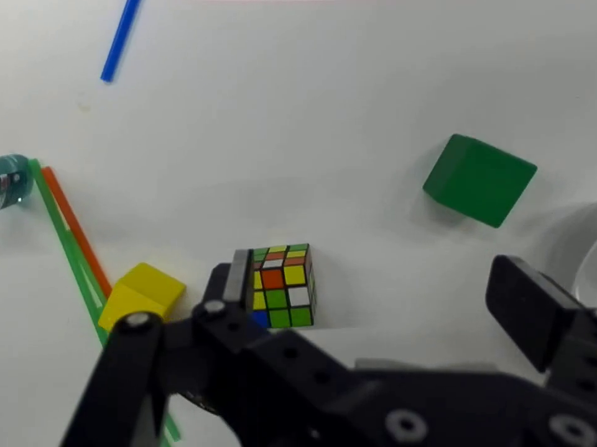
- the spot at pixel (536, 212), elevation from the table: 0 millimetres
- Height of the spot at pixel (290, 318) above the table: 52 millimetres
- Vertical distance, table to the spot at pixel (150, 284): 20 millimetres
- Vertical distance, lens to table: 381 millimetres
